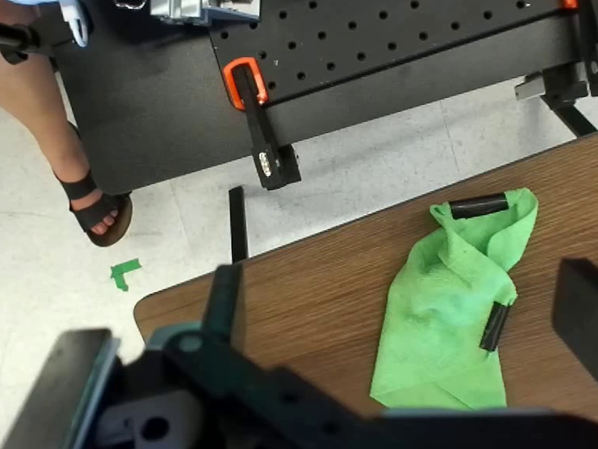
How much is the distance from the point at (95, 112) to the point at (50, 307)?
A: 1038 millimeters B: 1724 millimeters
A
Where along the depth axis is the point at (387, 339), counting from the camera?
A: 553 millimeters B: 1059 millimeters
A
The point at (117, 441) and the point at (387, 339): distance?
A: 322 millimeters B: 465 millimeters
B
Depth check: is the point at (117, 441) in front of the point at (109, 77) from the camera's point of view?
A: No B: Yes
B
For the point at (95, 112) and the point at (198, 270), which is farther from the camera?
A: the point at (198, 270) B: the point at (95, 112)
A
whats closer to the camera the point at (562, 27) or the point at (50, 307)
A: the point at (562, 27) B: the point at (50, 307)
A
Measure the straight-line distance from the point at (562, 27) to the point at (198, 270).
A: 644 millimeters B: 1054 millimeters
B
